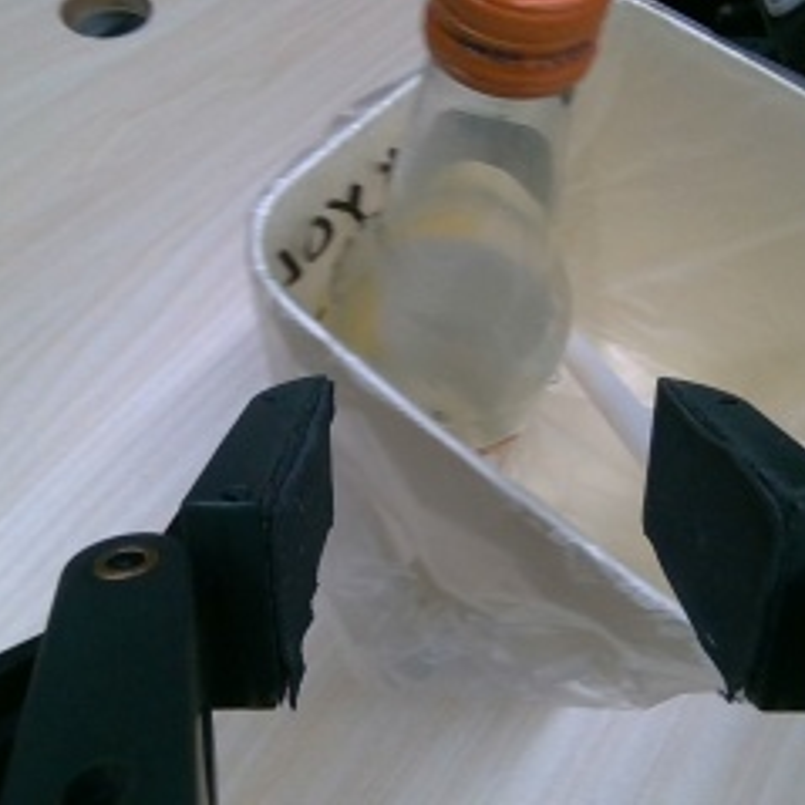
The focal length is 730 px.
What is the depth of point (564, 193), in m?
0.278
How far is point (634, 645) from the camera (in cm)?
14.1
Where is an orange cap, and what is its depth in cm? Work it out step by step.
Location: (513, 42)
Opposite edges: (429, 47), (594, 47)
Size in pixels = 594 - 429 = 165 px
Real size ≈ 2.6 cm
Depth = focal length × real size / size in pixels = 730 × 2.6 / 165 = 11.5 cm
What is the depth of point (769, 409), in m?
0.268
